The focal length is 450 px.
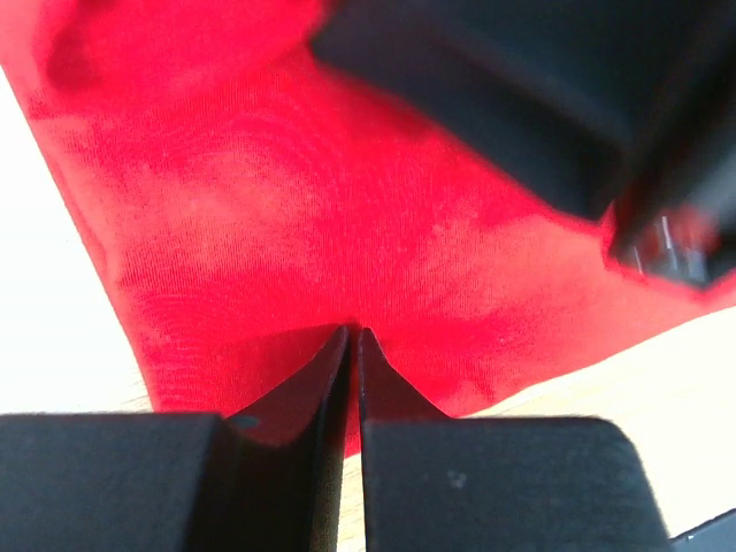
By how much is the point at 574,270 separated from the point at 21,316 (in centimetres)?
17.8

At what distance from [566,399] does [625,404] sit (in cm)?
3.9

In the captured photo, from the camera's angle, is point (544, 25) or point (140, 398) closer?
point (544, 25)

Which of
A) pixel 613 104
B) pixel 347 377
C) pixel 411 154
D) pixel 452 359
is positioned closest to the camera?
pixel 613 104

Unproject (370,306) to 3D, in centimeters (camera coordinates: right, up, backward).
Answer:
(0.0, -0.8, -14.7)

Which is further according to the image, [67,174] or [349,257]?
[349,257]

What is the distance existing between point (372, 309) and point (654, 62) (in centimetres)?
10.0

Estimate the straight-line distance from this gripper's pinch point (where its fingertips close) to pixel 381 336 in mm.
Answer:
10

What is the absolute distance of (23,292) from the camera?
12.1 centimetres

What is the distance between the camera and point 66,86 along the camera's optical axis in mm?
106

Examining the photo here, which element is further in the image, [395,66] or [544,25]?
[395,66]

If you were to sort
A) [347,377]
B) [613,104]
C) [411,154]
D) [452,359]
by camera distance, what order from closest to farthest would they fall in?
[613,104], [347,377], [411,154], [452,359]

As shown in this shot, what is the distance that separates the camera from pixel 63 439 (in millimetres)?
32

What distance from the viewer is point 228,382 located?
139mm

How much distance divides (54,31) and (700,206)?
5.22 inches

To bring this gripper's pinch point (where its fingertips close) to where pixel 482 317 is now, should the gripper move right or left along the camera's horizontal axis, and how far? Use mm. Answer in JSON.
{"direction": "right", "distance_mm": 45}

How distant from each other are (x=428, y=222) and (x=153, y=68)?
0.086 meters

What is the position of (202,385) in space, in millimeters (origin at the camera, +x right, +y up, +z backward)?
(-51, -32, -137)

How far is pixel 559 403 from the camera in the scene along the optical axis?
8.02 inches

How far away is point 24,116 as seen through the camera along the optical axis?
10.7 centimetres

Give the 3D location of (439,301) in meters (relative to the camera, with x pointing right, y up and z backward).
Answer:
(0.023, -0.007, -0.150)

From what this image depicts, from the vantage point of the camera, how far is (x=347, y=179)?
0.133 meters

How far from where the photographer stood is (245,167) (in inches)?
4.87

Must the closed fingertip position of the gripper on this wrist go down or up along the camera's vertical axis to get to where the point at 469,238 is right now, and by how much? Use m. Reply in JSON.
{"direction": "up", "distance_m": 0.033}

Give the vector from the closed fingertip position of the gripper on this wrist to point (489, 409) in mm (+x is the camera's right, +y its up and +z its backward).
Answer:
(57, -36, -41)

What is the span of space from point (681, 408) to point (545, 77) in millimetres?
233

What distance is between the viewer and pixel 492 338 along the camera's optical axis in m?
0.162
